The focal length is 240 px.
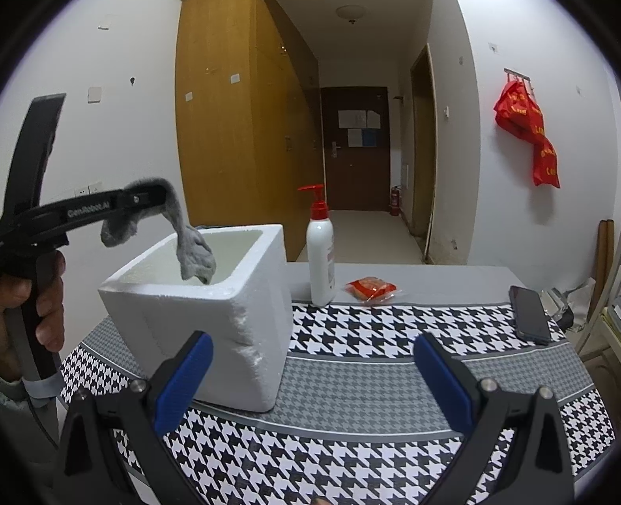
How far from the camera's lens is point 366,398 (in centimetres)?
23.7

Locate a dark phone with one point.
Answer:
(528, 315)

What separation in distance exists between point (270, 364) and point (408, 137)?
127.43 inches

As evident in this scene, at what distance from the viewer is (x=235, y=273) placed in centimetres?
19.4

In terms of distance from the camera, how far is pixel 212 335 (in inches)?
6.94

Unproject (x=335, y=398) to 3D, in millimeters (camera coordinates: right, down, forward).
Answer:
(28, 168, 242)

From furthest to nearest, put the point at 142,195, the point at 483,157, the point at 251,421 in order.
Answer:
the point at 483,157
the point at 251,421
the point at 142,195

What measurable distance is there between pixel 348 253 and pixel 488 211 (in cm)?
151.7

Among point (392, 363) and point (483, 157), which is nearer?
point (392, 363)

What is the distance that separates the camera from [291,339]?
340 mm

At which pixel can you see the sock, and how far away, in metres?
[190, 243], 0.204 metres

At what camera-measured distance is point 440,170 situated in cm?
166.6

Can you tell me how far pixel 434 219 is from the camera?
1.897 m

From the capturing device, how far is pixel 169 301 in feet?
0.546

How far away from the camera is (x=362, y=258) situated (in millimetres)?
2309

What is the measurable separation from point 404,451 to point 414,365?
0.405 ft

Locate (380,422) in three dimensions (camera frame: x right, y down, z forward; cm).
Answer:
(7.5, 18.1, 20.4)

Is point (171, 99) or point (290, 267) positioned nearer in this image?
point (290, 267)

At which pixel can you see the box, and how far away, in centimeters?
(202, 310), 16.6 centimeters

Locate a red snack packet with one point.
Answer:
(371, 289)

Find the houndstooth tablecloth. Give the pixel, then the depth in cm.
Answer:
[371,331], 34.4 cm

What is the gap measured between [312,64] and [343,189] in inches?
81.53
